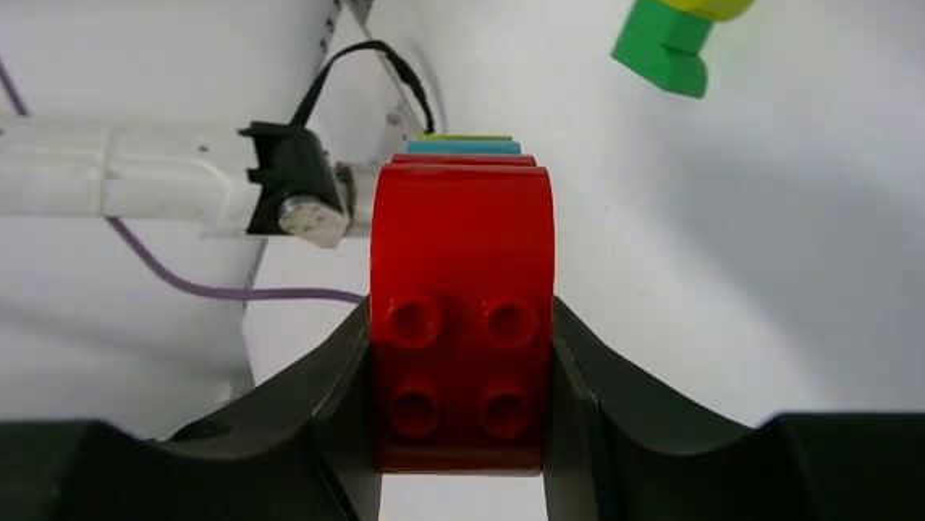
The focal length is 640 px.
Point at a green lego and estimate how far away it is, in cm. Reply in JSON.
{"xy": [683, 31], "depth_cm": 32.9}
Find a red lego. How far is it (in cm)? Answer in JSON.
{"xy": [464, 245], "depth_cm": 10.8}
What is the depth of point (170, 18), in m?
0.736
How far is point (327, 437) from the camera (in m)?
0.075
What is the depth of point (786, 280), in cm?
30.1
